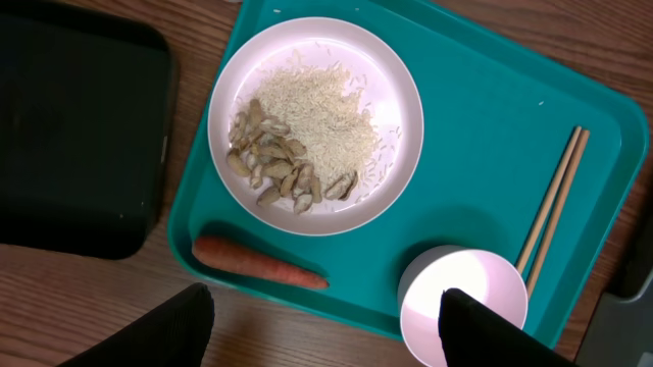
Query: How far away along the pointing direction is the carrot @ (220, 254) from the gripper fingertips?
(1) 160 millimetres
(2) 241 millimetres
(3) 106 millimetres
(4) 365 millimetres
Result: 1
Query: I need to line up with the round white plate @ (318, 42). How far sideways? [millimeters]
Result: 7 millimetres to the left.
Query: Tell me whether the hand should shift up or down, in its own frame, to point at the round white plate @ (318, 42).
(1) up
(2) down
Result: 1
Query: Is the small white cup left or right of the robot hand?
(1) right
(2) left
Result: 1
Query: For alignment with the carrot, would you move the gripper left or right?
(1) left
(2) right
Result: 1
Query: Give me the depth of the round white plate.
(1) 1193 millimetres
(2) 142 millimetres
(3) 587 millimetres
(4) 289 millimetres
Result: 4
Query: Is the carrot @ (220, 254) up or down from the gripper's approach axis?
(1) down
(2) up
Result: 1
